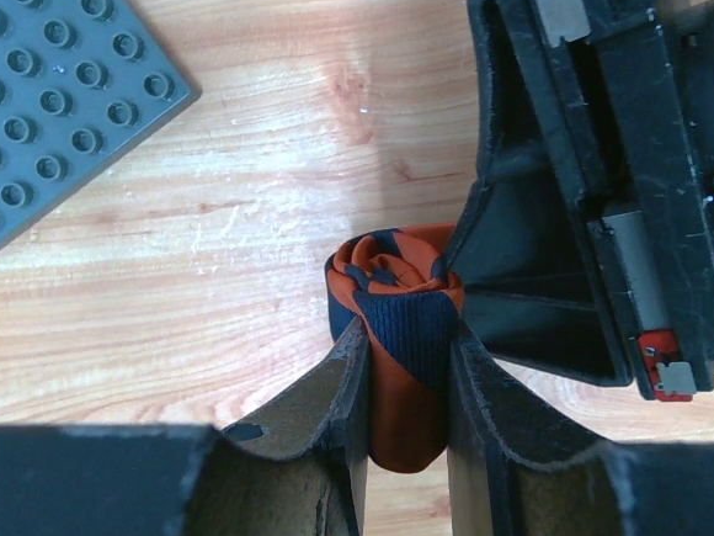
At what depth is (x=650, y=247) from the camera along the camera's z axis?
0.325ft

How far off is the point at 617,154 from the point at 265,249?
13.8cm

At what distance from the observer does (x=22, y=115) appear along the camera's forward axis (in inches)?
7.78

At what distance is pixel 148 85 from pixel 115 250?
64 mm

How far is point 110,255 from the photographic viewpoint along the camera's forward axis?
0.215 metres

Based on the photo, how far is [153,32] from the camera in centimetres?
19.9

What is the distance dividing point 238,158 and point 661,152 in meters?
0.153

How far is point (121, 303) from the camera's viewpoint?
0.218 meters

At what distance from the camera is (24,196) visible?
0.651 ft

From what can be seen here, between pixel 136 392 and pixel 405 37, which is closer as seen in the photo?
pixel 405 37

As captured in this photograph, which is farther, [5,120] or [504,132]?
[5,120]

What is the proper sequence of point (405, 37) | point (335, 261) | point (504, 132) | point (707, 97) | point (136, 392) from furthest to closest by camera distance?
point (136, 392) → point (405, 37) → point (335, 261) → point (504, 132) → point (707, 97)

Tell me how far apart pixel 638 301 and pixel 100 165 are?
0.183 metres

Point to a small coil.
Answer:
[395,275]

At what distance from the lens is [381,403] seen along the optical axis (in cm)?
12.9

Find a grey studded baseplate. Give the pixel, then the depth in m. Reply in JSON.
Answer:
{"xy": [9, 102], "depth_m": 0.197}

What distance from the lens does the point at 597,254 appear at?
0.106 m

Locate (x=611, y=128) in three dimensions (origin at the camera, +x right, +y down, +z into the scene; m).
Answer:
(0.053, -0.029, 0.106)

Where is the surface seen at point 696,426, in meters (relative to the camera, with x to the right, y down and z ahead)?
(0.144, 0.068, 0.211)
